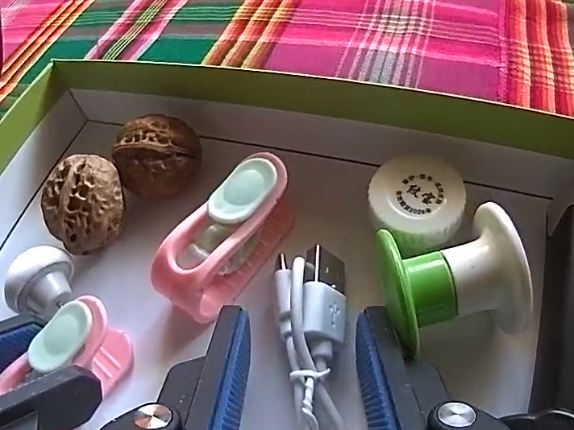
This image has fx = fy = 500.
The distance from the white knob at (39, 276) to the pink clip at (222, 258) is 5.6 centimetres.
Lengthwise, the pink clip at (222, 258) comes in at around 4.6 centimetres.
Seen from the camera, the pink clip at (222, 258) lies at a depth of 12.6 centimetres.
